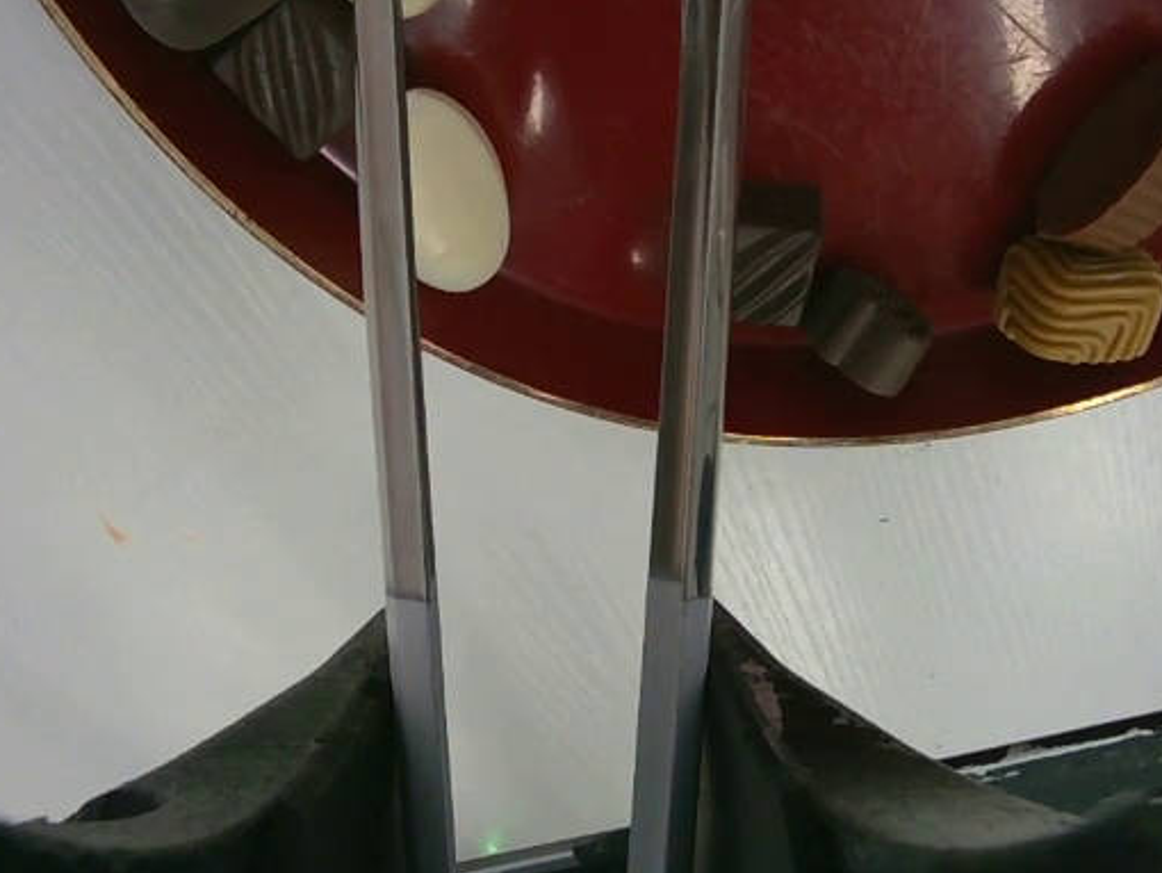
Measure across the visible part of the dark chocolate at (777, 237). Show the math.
Physical size ~ 2.8 cm
Edge pixels: (772, 325), (781, 186)
Size in the image = sqrt((781 - 772)**2 + (325 - 186)**2) = 139 px
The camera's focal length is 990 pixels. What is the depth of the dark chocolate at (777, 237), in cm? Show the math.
Depth = focal length * physical size / size in the image = 990 * 2.8 / 139 = 19.9 cm
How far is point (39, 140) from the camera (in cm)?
20.4
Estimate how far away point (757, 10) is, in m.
0.18
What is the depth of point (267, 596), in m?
0.30
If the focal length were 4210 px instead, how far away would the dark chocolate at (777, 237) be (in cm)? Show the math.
Depth = focal length * physical size / size in the image = 4210 * 2.8 / 139 = 84.8 cm
